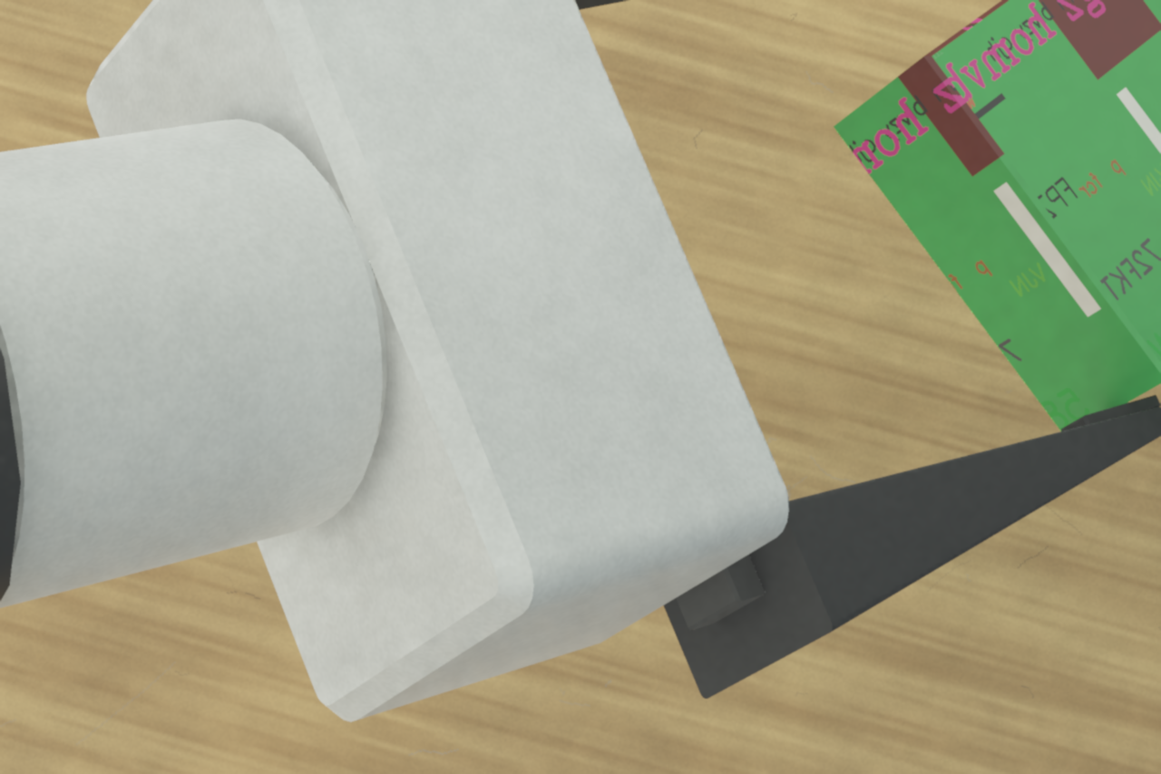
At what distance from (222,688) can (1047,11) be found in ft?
0.813

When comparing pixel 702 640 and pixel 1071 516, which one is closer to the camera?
pixel 702 640

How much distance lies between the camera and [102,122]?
0.414 m

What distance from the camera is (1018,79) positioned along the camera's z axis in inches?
18.69

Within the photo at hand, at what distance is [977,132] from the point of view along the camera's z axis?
466 mm

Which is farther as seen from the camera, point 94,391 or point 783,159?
point 783,159

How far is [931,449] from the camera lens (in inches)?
24.46

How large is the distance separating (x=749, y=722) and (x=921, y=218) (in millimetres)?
168

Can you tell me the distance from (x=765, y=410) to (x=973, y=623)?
6.8cm

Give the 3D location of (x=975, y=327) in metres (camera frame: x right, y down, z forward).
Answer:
(0.091, -0.014, 0.626)

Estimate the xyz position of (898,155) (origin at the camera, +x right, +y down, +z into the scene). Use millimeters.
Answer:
(56, -41, 479)

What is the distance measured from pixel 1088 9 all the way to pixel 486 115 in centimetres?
15.5

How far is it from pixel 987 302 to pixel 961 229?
1.4 cm

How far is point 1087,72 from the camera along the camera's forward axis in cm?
48.6

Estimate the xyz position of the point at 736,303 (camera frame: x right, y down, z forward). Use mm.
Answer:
(36, -19, 627)

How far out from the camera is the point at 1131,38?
1.630 feet

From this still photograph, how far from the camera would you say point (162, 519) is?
0.351 m

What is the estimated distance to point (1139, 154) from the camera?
485 millimetres

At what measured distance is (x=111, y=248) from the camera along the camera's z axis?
0.342 meters

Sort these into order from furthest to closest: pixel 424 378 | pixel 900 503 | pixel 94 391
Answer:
1. pixel 900 503
2. pixel 424 378
3. pixel 94 391

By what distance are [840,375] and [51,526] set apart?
1.028 ft

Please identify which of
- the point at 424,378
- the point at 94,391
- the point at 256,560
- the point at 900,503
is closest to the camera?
the point at 94,391

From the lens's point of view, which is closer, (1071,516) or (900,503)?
(900,503)
